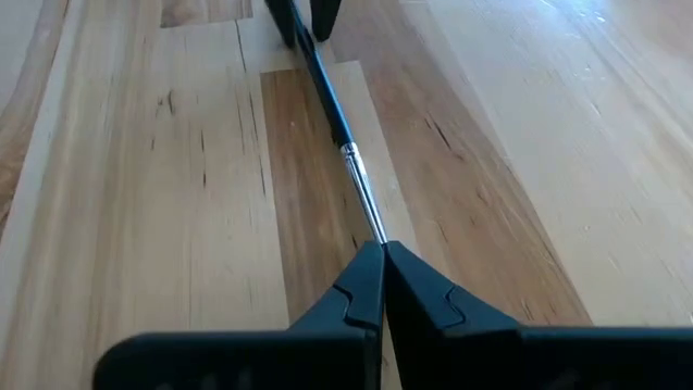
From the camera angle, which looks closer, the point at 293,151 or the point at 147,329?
the point at 147,329

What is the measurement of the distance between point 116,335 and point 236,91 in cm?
7.9

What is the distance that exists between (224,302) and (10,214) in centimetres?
6.6

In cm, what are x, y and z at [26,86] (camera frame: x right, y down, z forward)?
(-10.6, -3.6, 11.8)

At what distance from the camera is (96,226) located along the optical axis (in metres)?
0.098

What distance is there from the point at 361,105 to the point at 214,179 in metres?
0.053

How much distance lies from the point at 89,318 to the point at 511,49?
6.31 inches

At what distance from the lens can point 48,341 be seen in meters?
0.085

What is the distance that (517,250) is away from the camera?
3.87 inches

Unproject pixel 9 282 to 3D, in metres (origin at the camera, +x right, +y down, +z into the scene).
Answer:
(-0.085, 0.022, 0.090)

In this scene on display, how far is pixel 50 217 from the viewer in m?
0.098

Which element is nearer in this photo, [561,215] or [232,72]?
[561,215]

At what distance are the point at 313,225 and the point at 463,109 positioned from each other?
0.065 meters

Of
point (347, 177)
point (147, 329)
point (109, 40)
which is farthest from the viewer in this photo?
point (109, 40)

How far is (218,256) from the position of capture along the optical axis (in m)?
0.095

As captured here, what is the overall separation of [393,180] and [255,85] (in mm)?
59

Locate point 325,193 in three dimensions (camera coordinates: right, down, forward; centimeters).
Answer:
(-0.6, 0.0, 10.5)

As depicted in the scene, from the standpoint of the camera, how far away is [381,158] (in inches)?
4.34

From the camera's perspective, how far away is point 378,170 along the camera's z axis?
0.109m

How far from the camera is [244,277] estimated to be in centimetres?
9.3

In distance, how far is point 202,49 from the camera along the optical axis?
128 millimetres

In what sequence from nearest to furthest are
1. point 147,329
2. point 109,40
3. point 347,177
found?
point 147,329
point 347,177
point 109,40
